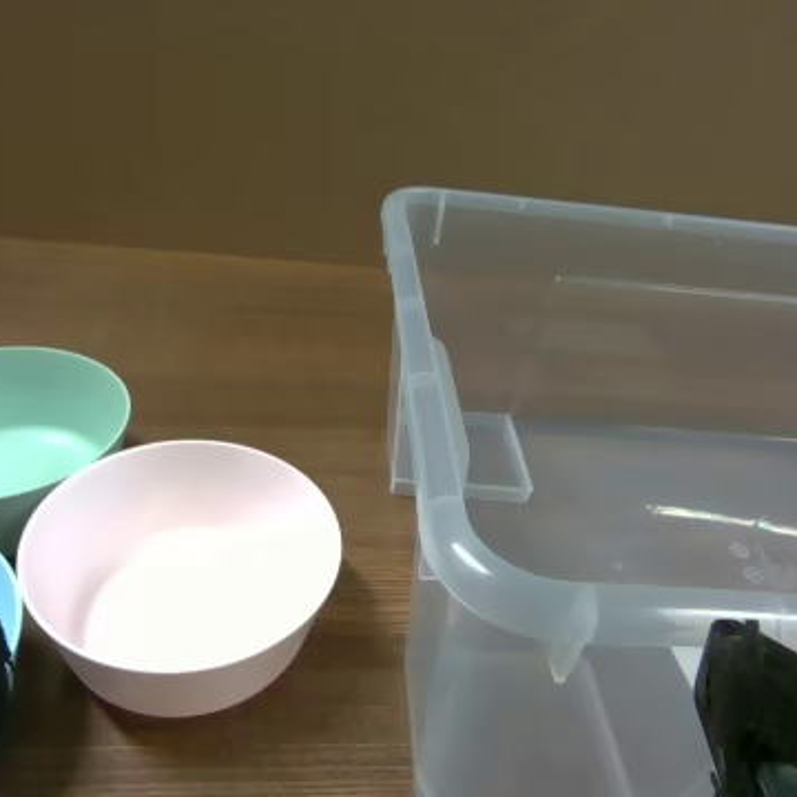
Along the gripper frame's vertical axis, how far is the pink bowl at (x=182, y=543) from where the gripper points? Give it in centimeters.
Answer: 12.7 centimeters down.
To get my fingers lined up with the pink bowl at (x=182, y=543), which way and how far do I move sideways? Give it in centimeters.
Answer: 7.8 centimeters left.
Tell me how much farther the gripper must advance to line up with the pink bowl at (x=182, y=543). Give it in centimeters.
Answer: ~19.0 centimeters.
